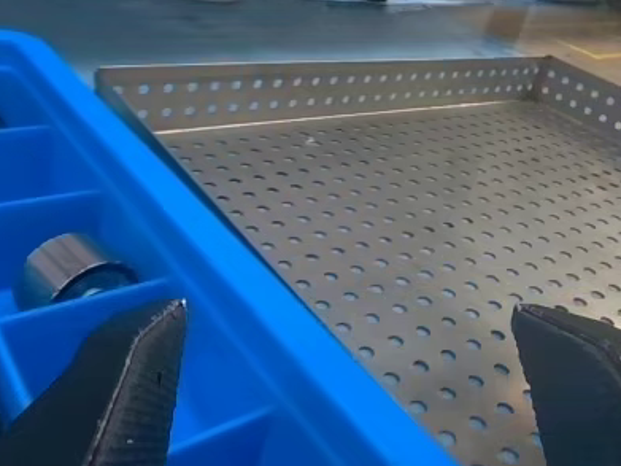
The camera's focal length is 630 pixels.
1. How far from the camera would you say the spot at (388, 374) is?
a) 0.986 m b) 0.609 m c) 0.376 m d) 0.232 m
d
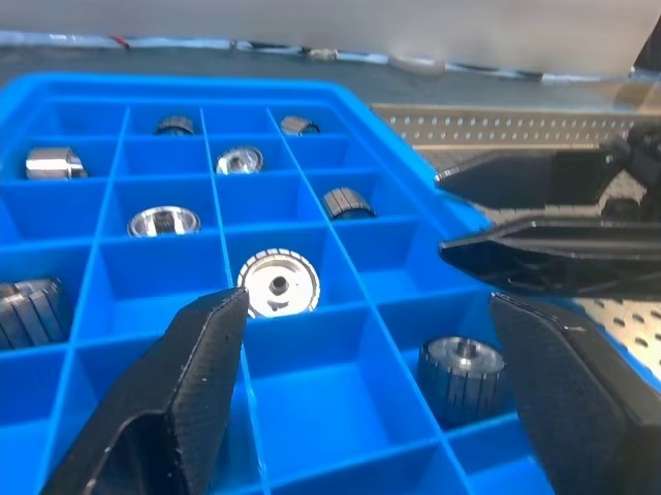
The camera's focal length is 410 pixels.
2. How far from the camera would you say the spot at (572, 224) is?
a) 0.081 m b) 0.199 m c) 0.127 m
c
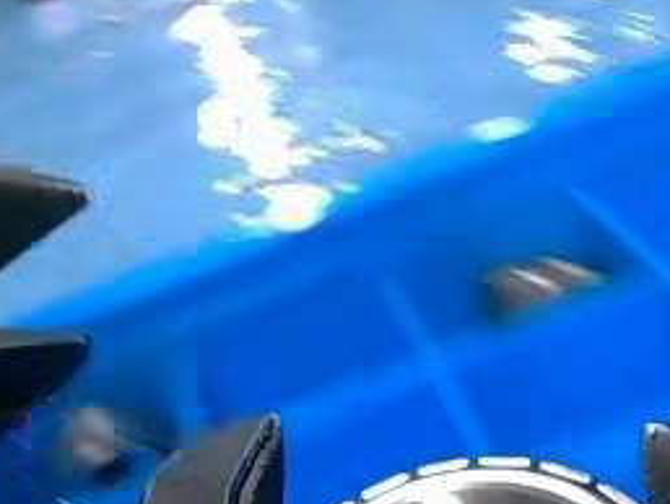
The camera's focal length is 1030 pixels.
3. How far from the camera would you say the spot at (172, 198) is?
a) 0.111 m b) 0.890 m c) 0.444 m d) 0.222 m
c
